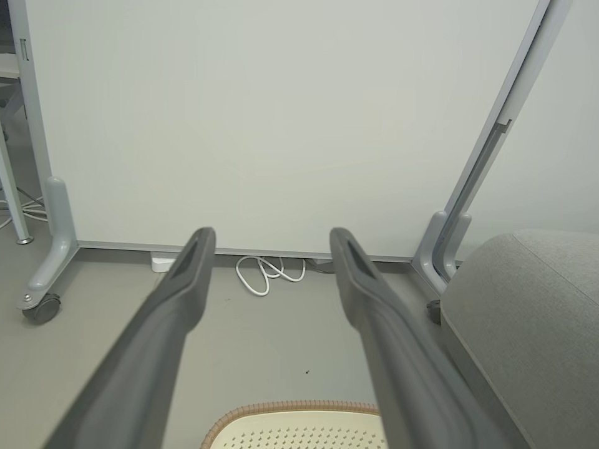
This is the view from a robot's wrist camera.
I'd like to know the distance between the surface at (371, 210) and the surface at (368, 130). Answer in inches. The distance is about 8.5 inches.
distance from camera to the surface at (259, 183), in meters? Roughly 0.709 meters.
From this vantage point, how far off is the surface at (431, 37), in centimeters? About 60.4 centimeters.
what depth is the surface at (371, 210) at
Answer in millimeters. About 808 millimeters from the camera.
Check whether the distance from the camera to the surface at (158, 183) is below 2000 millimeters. Yep.
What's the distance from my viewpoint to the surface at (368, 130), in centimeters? I'd estimate 68.7 centimeters.
